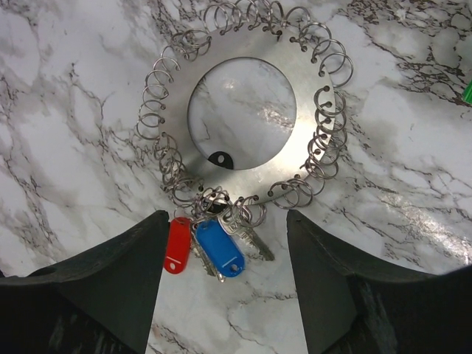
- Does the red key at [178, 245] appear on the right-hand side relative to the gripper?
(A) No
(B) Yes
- A
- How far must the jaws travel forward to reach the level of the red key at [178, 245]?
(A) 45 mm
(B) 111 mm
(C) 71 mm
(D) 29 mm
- D
